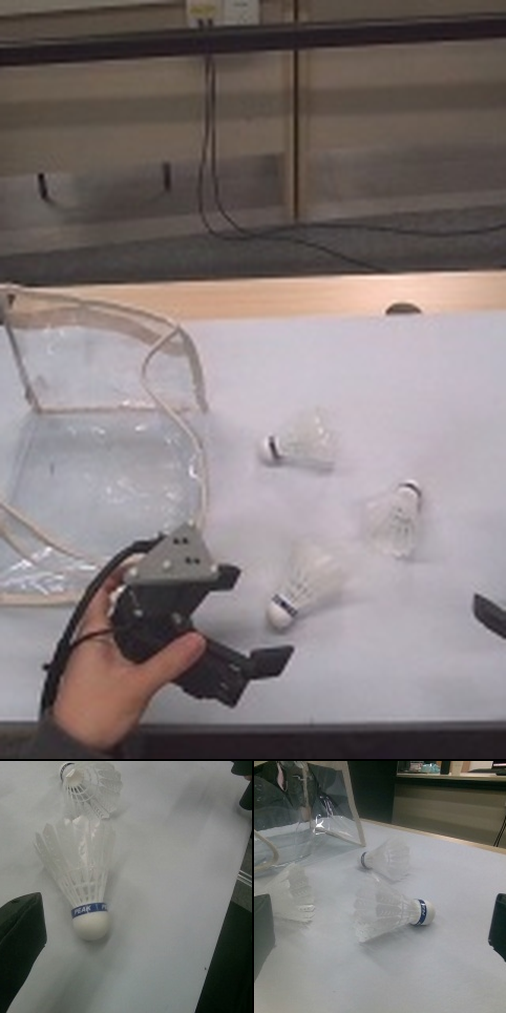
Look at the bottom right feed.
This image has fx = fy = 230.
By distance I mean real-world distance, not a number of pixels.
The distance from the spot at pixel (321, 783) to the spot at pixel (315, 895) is 20.2 cm.
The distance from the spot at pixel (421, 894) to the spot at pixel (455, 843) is 24.0 cm.
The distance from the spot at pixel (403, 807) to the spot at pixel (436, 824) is 31.7 cm.
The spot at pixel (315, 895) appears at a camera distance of 28.7 cm.
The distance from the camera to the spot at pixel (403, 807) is 190.0 cm.
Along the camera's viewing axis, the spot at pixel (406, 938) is 22.3 cm out.
